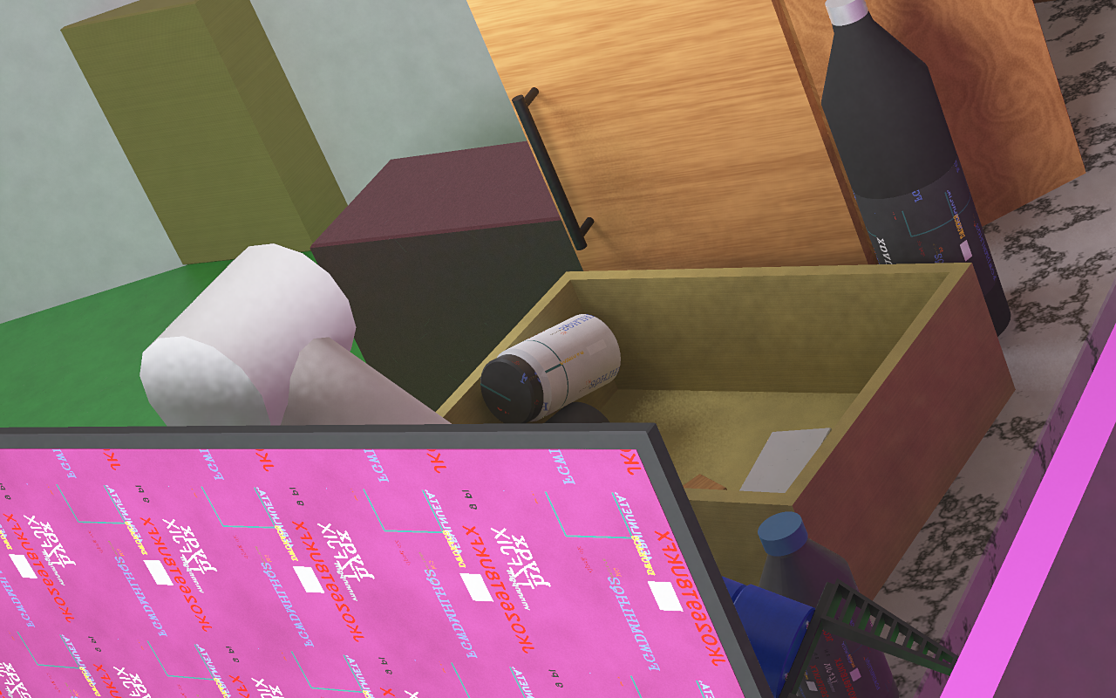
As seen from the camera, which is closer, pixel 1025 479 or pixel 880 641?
pixel 880 641

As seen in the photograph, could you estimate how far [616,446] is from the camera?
1022mm

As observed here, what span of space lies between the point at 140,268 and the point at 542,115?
319.3 centimetres

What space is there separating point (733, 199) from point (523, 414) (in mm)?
316

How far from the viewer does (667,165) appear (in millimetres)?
2100

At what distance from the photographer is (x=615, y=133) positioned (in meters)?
2.103

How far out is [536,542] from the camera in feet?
3.569

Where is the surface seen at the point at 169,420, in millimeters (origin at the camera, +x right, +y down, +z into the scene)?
(-246, 46, 1498)

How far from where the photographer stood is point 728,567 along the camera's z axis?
169.0 centimetres

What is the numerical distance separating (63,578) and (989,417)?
79.6 cm

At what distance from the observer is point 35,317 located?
5248mm

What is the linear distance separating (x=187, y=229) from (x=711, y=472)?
3.330m

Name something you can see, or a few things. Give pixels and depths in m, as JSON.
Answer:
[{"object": "jar", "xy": [550, 370], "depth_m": 1.918}]

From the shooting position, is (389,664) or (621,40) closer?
(389,664)

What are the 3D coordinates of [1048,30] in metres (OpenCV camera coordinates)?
(0.497, -0.322, 2.391)

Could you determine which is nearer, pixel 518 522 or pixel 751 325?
pixel 518 522

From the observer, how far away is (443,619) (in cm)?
116.1

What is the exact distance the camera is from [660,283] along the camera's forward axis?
6.505 feet
